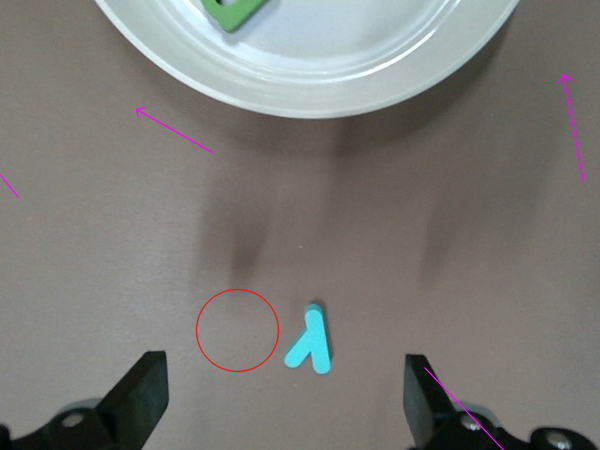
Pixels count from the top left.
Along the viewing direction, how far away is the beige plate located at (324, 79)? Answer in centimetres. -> The camera is 17.7 cm from the beige plate located at (324, 79).
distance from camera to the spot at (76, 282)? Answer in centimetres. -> About 20.4 cm.
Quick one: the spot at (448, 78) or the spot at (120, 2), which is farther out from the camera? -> The spot at (448, 78).
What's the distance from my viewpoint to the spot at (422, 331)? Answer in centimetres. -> About 21.1 cm.
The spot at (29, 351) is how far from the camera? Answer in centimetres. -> Its depth is about 21.1 cm.
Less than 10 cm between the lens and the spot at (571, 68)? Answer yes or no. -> No.
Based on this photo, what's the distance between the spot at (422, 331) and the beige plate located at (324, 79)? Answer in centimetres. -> Approximately 13.6 cm.
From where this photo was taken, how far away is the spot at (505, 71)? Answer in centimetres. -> It's 18.7 cm away.
